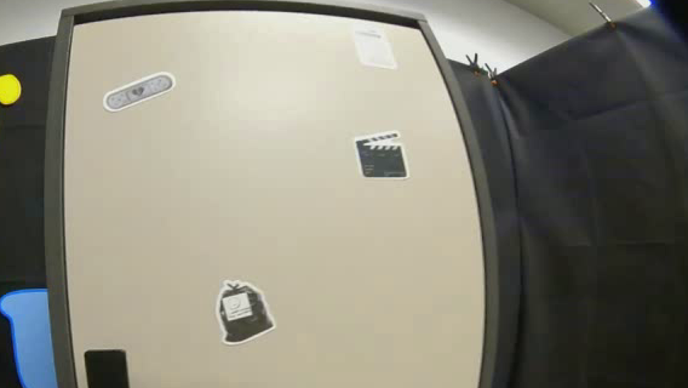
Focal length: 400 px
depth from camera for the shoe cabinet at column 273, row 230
The depth is 29.3 cm.

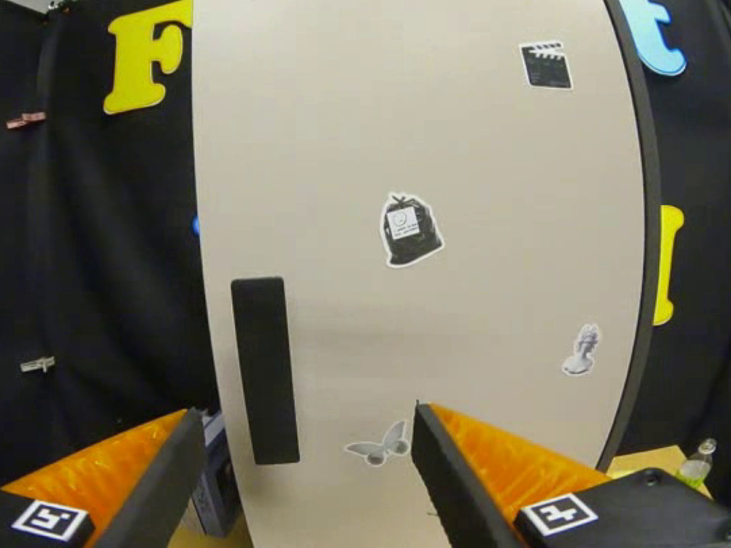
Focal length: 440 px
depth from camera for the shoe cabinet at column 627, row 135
The depth is 30.5 cm.

